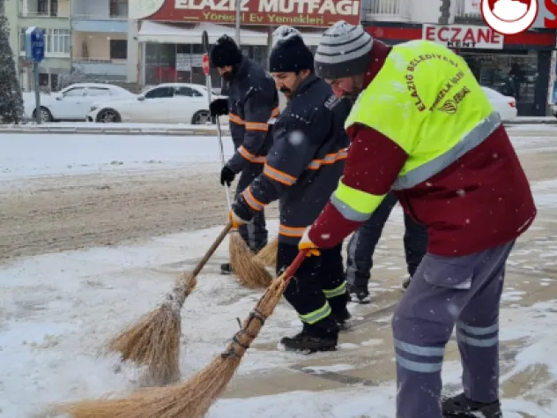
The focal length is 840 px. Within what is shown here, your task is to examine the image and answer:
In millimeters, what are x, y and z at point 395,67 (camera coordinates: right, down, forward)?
(428, -518, 3092)

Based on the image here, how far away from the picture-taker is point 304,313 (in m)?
4.70

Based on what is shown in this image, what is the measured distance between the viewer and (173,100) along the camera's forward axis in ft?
81.9

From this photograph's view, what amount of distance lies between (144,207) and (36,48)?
1509 cm

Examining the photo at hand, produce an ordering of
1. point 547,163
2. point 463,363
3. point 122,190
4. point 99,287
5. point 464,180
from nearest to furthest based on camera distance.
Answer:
point 464,180 → point 463,363 → point 99,287 → point 122,190 → point 547,163

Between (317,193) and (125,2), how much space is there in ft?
139

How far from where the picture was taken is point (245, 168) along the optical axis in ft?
20.5

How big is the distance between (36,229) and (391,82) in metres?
5.84

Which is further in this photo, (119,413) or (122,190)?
(122,190)

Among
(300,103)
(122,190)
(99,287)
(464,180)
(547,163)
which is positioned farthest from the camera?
(547,163)

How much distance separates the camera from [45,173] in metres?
12.5

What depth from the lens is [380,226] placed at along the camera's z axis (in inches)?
233

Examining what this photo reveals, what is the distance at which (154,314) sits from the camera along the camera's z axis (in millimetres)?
4311

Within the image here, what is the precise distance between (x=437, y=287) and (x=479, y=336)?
0.55 m

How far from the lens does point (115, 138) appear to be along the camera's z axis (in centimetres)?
1953

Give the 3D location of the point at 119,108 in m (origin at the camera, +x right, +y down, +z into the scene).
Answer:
(-4.71, -2.96, 25.02)

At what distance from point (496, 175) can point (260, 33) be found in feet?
104

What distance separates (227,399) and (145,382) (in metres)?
0.46

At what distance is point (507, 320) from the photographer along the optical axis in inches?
210

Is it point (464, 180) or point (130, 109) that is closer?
point (464, 180)

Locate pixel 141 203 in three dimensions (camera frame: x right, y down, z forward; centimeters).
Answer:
(-165, -7, 1014)

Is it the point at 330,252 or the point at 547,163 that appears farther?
the point at 547,163

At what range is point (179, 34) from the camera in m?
33.9
